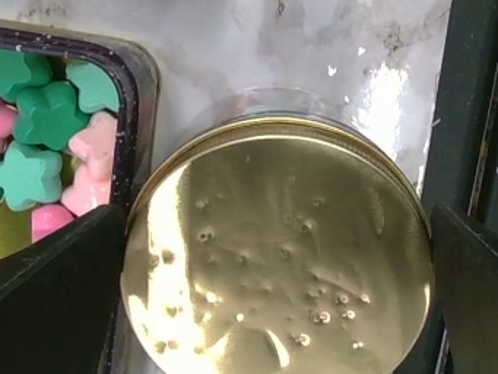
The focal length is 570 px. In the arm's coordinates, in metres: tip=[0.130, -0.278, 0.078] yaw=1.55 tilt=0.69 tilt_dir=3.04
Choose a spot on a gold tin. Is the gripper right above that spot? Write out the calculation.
Gold tin: pixel (276, 278)
Where the gripper would land: (280, 217)
Offset right in the picture ≈ -0.001 m
Offset up in the picture ≈ -0.014 m
Picture right, in the arm's axes = (cos(yaw), sin(yaw)) = (cos(1.55), sin(1.55)) = (0.021, 1.000)
Picture up, in the arm's axes = (-sin(yaw), cos(yaw)) = (-1.000, 0.021)
Move = offset right * picture right + offset up * picture up = -0.001 * (0.021, 1.000) + (-0.014) * (-1.000, 0.021) = (0.014, -0.001) m
New position = tip + move = (0.130, -0.278) + (0.014, -0.001) = (0.144, -0.279) m
Distance to move = sqrt(0.014^2 + (-0.001)^2) = 0.014 m
Lined up (within 0.02 m)? 0.014 < 0.02, so yes
